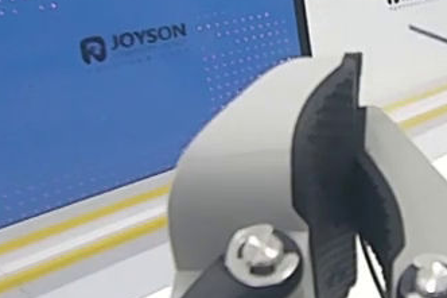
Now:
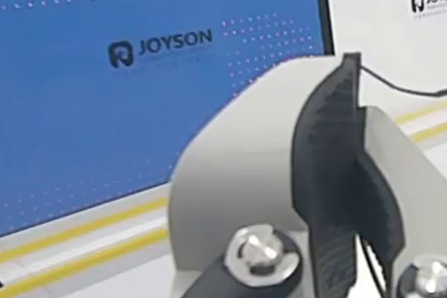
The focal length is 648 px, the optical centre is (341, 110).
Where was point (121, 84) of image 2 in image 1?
[94, 80]
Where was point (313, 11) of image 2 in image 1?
[287, 4]
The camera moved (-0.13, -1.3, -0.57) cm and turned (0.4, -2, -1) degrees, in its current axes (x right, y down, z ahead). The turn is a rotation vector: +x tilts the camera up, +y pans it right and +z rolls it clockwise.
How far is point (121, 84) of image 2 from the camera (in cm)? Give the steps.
Match in image 1: (94, 80)
Lens distortion: small
Without the rotation = (94, 80) rotated by (-0.4, 2, 1) degrees = (120, 81)
Shift in y = 81 − 84 = -3 px, too small to triangulate
Depth ≈ 226.0 cm
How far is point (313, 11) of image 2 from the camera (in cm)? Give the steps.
Match in image 1: (287, 4)
Lens distortion: small
Without the rotation = (287, 4) rotated by (-0.4, 2, 1) degrees = (312, 8)
Shift in y = 8 − 11 = -3 px, too small to triangulate
Depth ≈ 277.1 cm
